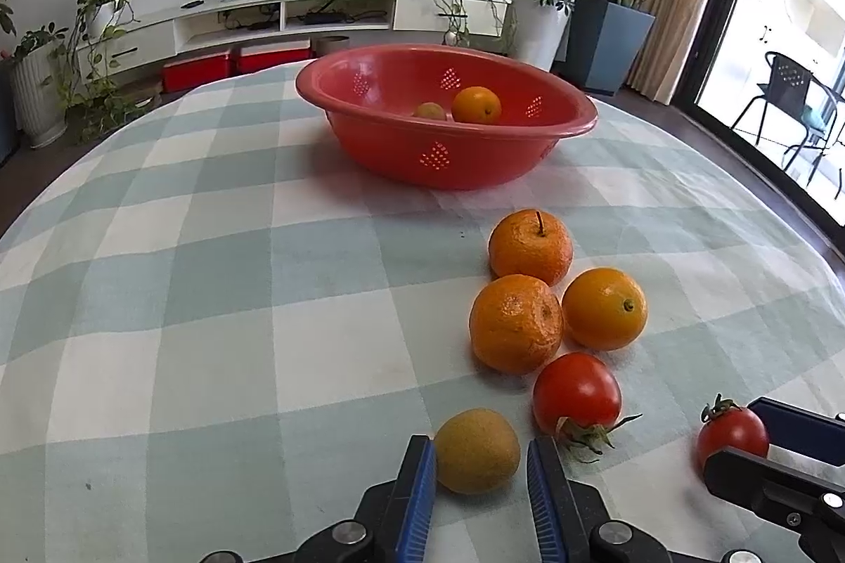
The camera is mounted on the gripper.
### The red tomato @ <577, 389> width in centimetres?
I'd put it at 3.0 centimeters.

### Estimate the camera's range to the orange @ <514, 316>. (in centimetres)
Approximately 15.3 centimeters.

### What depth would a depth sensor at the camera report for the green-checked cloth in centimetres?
The camera is 15.6 centimeters from the green-checked cloth.

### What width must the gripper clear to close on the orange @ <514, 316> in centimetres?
It's about 3.5 centimeters across.

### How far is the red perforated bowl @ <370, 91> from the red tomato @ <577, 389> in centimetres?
28.0 centimeters or so.

